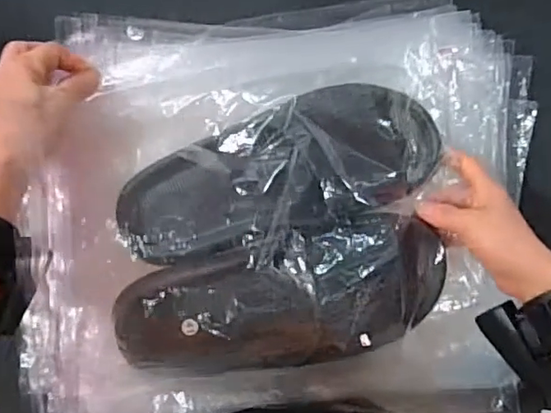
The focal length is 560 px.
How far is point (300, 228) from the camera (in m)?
0.403
